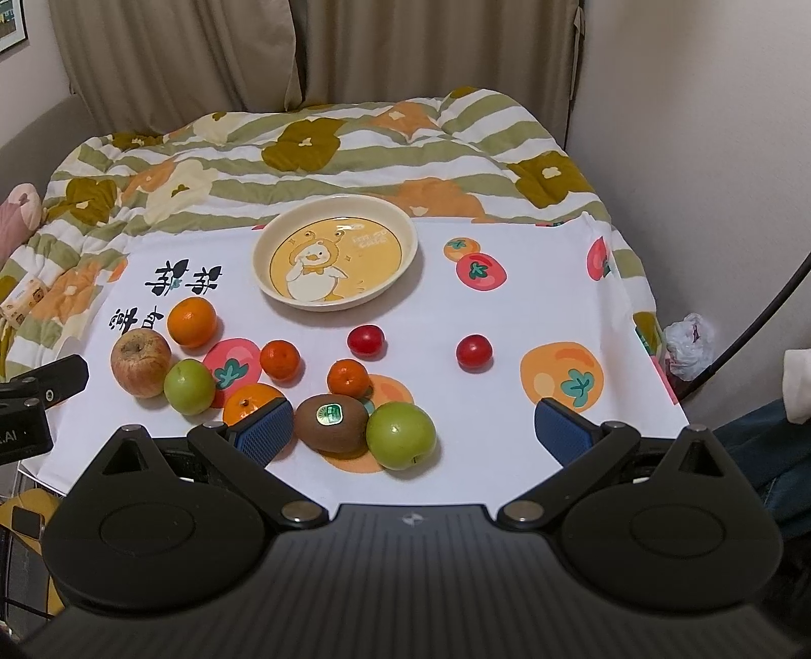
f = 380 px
Depth of the cherry tomato @ (x=474, y=351) from the viewer? I need it in mm. Reply in plain English.
Answer:
The cherry tomato @ (x=474, y=351) appears at a camera distance of 343 mm.
Give your best guess for how wide the cherry tomato @ (x=474, y=351) is. I need it in mm. Reply in plain English.
Answer:
The real width of the cherry tomato @ (x=474, y=351) is roughly 33 mm.
Tell me if the green fruit @ (x=401, y=435) would slide into a 90 mm opening without touching the sides. Return a boolean.
Answer:
true
Can you measure the kiwi @ (x=330, y=422) to the cherry tomato @ (x=474, y=351)? I need it in mm. Reply in plain English.
Answer:
The segment joining the kiwi @ (x=330, y=422) and the cherry tomato @ (x=474, y=351) has a length of 144 mm.
